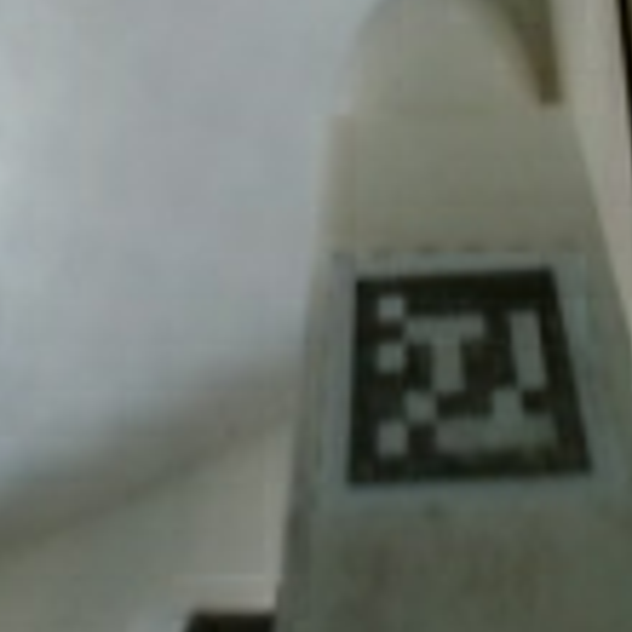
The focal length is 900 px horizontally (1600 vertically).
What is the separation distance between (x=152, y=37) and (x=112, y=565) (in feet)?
0.16

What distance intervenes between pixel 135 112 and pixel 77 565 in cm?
4.5

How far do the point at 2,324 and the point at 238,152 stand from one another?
4.1 cm

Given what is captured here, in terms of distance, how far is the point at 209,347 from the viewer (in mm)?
149

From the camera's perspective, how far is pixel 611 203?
0.373ft

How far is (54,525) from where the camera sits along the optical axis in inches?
6.28

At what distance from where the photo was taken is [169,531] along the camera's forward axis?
153 mm

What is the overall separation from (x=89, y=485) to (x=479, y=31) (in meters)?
0.08

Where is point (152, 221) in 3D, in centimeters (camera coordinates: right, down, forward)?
(-2.5, -0.8, 14.4)

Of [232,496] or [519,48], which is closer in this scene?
[519,48]

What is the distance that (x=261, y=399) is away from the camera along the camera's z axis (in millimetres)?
150

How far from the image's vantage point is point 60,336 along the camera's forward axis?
0.493 feet

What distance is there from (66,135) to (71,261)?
0.039ft

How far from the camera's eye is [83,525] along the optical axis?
0.16 m

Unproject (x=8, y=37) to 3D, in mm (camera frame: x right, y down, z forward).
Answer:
(-45, -23, 138)

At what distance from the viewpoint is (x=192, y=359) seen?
150mm

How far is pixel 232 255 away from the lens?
0.473 ft

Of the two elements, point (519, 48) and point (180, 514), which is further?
point (180, 514)

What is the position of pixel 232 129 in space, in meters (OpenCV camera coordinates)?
(-0.013, -0.016, 0.139)
